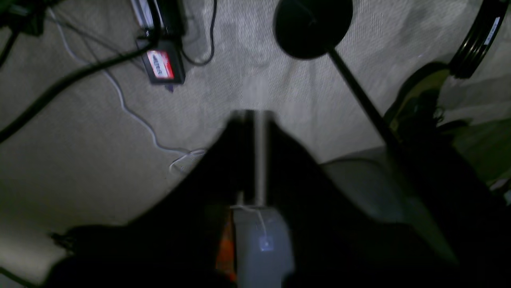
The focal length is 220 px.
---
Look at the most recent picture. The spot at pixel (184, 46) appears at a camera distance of 23.0 inches.
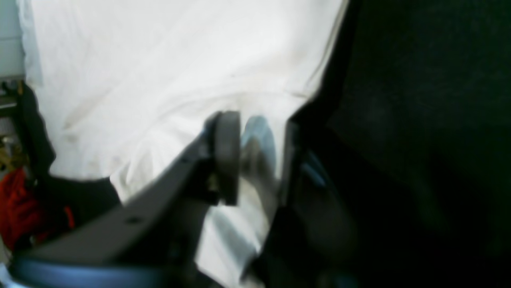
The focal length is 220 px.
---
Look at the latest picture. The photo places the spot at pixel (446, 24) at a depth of 2.5 inches.
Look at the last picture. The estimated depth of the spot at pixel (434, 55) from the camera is 2.6 inches.
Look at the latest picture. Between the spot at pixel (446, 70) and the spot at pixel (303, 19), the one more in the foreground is the spot at pixel (446, 70).
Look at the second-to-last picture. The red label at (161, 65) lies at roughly 21.7 inches from the camera.
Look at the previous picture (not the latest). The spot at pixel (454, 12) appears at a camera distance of 22.7 inches.
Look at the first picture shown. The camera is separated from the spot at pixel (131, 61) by 23.1 inches.
